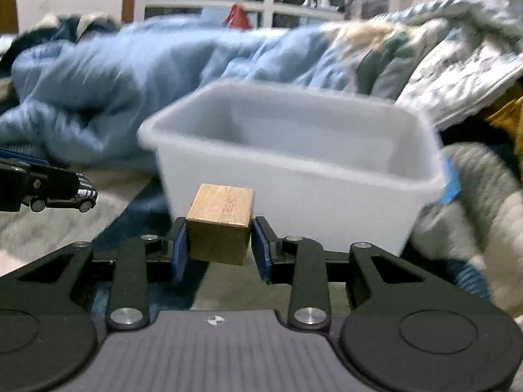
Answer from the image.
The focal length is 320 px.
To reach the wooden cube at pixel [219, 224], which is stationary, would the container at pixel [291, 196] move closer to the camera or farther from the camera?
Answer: Closer.
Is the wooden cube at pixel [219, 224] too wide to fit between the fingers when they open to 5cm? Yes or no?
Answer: No.
